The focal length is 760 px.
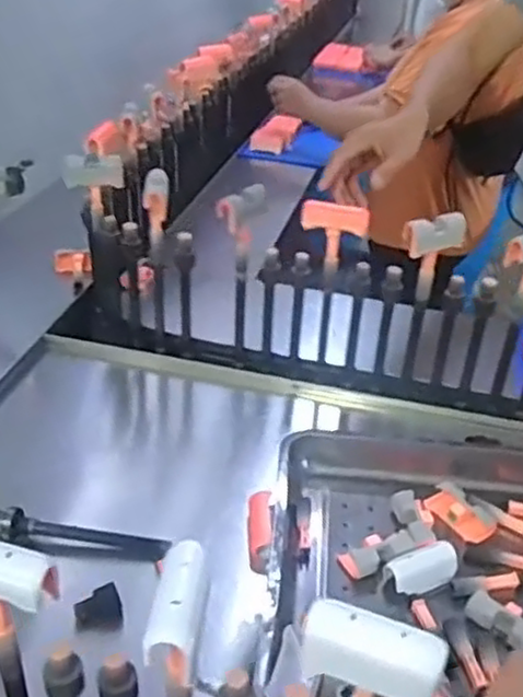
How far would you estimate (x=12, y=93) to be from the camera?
59.28 inches

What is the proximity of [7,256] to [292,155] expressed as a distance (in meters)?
0.828

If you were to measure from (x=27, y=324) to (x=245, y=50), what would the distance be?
0.897m

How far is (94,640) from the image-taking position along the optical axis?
70.8cm

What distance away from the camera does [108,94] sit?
194.4 cm

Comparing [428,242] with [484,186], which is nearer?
[428,242]

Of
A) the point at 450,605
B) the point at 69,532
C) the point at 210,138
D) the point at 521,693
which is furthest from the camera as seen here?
the point at 210,138

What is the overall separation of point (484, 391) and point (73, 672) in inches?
26.63

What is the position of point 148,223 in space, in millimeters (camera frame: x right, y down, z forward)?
(-147, -162, 996)

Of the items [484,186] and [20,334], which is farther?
[484,186]

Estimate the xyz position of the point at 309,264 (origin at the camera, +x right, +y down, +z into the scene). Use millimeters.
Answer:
(62, -107, 975)

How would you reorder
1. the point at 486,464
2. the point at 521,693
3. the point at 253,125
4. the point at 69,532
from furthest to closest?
the point at 253,125, the point at 486,464, the point at 69,532, the point at 521,693

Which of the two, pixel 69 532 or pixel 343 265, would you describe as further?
pixel 343 265

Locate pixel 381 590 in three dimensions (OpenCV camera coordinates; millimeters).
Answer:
(121, 244, 752)

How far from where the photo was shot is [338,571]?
2.518 feet

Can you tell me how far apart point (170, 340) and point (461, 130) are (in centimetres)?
91.4

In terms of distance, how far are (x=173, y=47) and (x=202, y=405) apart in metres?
1.538

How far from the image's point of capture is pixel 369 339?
3.299 feet

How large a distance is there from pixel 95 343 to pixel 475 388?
548mm

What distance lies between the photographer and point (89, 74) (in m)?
1.864

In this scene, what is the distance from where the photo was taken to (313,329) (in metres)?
1.015

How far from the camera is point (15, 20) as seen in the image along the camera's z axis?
5.140 ft

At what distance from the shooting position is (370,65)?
2.539m
